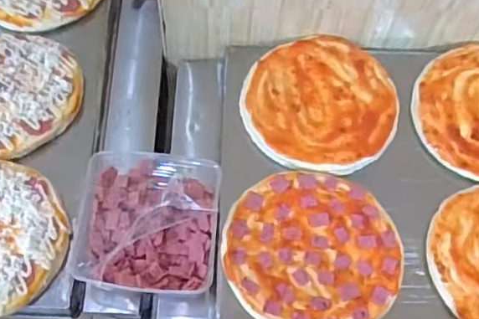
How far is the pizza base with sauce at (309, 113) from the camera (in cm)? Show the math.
Opposite edges: (239, 104), (399, 104)
Actual span ≈ 20.7 cm
Span in the image = 399 - 239 = 160 px
Focal length ≈ 560 px
Distance = focal length × actual span / span in the image = 560 × 20.7 / 160 = 72.5 cm
